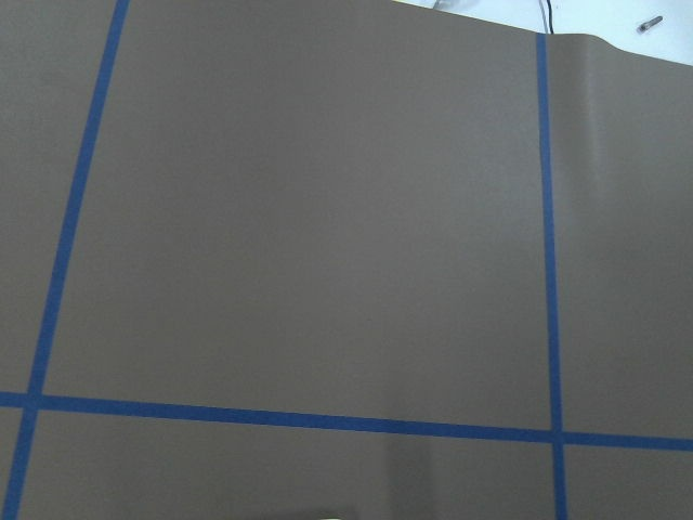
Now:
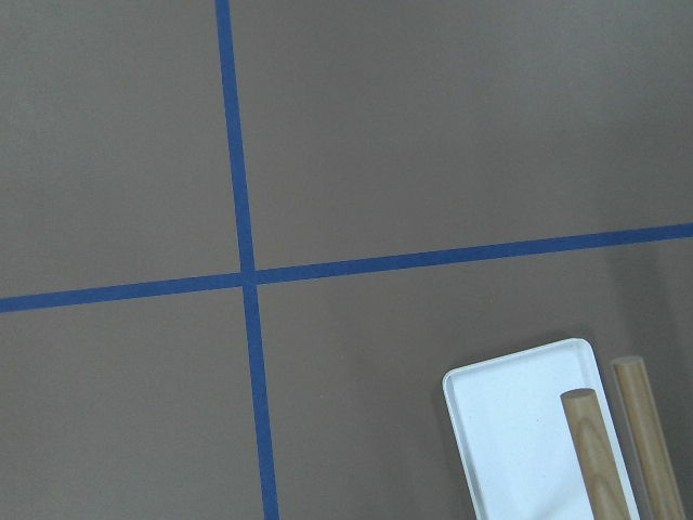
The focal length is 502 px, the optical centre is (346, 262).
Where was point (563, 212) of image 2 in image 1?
[353, 393]
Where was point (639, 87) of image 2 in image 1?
[441, 293]
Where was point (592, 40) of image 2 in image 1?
[409, 246]
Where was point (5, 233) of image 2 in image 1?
out of view
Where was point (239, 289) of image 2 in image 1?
[19, 411]
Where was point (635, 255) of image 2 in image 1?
[409, 445]
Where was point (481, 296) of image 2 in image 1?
[258, 460]
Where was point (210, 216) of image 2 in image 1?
[14, 332]
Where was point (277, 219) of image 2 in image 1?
[80, 348]
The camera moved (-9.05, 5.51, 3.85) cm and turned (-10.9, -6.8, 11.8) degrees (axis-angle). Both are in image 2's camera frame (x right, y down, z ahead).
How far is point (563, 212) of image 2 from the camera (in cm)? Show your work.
In image 1: (353, 393)
Lens distortion: small
Without the rotation = (353, 393) rotated by (10.9, 6.8, -11.8) degrees = (428, 286)
Shift in x = 428 − 563 = -135 px
Pixels from centre = 428 − 346 = 82 px
Depth = (focal length × move right − pixels from centre × move ahead) ÷ shift = (502 × (-9.05) − 82 × 3.85) ÷ (-135) = (-4543.1 − 315.7) ÷ (-135) = -4858.8 ÷ (-135) = 36.0 cm
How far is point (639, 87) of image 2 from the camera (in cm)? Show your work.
In image 1: (441, 293)
Lens distortion: small
Without the rotation = (441, 293) rotated by (10.9, 6.8, -11.8) degrees = (500, 170)
Shift in x = 500 − 639 = -139 px
Pixels from centre = 500 − 346 = 154 px
Depth = (focal length × move right − pixels from centre × move ahead) ÷ shift = (502 × (-9.05) − 154 × 3.85) ÷ (-139) = (-4543.1 − 592.9) ÷ (-139) = -5136 ÷ (-139) = 36.9 cm
